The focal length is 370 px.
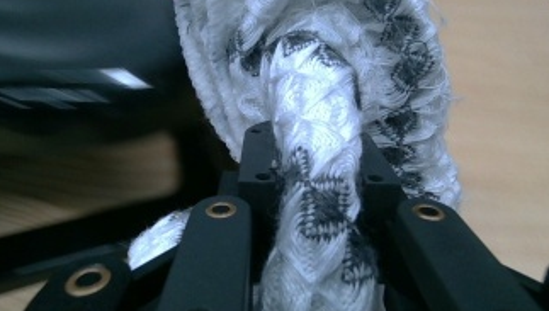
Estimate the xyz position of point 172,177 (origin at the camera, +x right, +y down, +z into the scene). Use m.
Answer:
(-0.064, 0.014, 0.231)

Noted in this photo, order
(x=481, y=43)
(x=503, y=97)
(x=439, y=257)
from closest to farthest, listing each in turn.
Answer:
(x=439, y=257)
(x=503, y=97)
(x=481, y=43)

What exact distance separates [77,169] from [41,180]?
22mm

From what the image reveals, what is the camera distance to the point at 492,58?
301mm

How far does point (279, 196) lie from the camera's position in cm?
8.2

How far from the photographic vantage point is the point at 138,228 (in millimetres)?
203

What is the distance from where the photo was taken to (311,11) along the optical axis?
93 millimetres

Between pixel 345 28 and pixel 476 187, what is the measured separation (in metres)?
0.16

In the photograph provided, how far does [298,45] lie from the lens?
90 mm

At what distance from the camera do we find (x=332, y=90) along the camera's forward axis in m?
0.09

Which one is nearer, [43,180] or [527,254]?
[527,254]

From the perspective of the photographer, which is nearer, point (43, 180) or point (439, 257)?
point (439, 257)

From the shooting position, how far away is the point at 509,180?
0.702 feet

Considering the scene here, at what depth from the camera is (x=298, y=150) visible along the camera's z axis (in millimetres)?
81

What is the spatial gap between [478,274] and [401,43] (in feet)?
0.19

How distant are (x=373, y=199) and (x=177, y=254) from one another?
0.04 m

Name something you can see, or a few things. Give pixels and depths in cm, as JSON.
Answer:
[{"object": "white patterned cloth", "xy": [322, 107], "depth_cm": 8.5}]

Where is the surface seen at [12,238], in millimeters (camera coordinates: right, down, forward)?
(-146, 46, 205)
